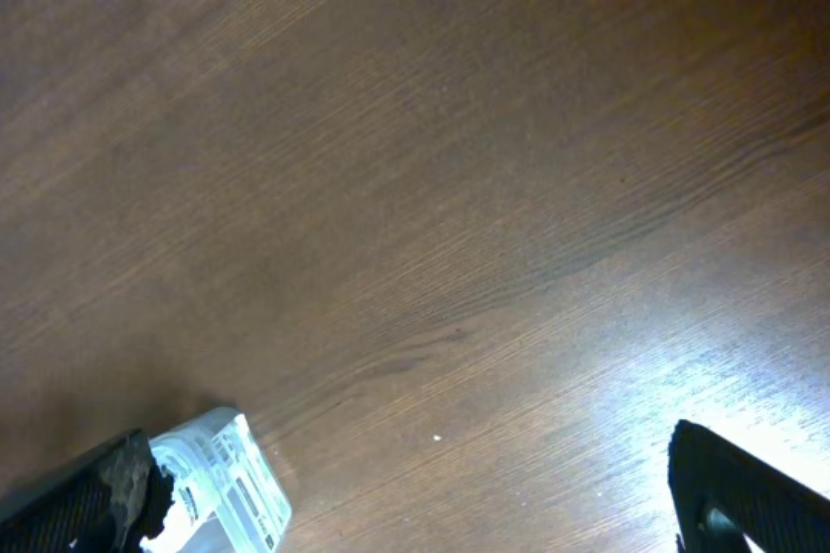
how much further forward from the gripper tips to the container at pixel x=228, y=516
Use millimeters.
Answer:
Roughly 148 mm.
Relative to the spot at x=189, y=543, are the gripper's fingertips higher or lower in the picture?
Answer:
In the picture, the gripper's fingertips appear higher than the spot at x=189, y=543.
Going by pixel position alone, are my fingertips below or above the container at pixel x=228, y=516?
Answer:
The fingertips appear above the container at pixel x=228, y=516 in the image.
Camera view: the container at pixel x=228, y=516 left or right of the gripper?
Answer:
Left, judging by the image.
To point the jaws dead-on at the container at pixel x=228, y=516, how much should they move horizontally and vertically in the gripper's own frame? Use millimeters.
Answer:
Move 104 mm left and 197 mm down.
